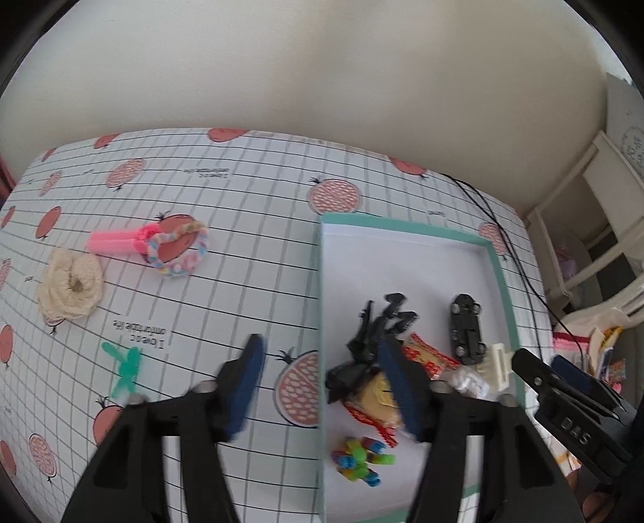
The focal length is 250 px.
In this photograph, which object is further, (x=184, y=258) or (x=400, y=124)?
(x=400, y=124)

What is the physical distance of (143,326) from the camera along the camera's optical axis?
0.18 m

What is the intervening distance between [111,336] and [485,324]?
0.40 m

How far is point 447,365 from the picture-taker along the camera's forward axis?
7.19 inches

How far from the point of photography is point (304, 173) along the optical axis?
29.6 cm

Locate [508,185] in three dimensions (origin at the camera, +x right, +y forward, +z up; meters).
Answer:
(0.388, 0.378, 0.189)

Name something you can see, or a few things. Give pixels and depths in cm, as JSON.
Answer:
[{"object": "pink toy", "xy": [117, 241], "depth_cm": 19.1}, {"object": "counter", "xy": [242, 225], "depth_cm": 24.8}]

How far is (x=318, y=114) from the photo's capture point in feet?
1.12

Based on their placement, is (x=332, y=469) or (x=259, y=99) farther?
(x=259, y=99)

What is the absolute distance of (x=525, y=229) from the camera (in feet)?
1.14

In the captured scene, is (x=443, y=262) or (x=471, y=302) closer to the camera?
(x=471, y=302)

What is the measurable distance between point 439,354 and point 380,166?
264 millimetres

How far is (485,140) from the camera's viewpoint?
1.036ft

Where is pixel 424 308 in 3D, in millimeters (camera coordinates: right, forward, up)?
(105, 236, -33)

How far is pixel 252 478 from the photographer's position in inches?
5.80

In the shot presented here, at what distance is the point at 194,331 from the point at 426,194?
33.4 cm

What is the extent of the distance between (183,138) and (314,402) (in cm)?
40.2

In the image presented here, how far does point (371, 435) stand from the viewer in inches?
6.94
